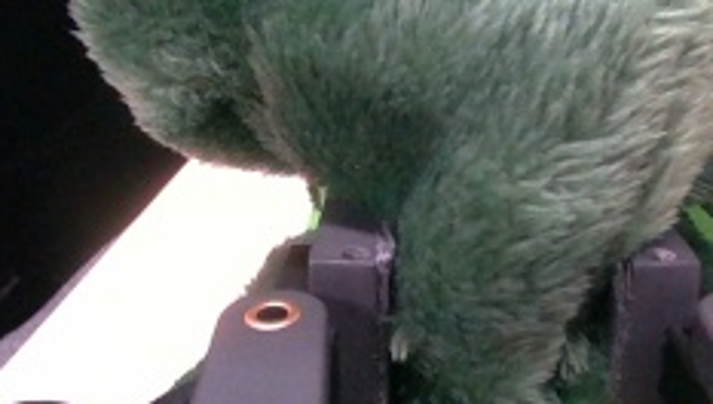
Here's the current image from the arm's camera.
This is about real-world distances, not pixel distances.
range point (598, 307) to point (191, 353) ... 13 inches
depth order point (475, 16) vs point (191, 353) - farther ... point (191, 353)
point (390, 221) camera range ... 3 inches
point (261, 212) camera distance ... 17 inches
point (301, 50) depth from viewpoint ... 3 inches
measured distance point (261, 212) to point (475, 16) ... 15 inches
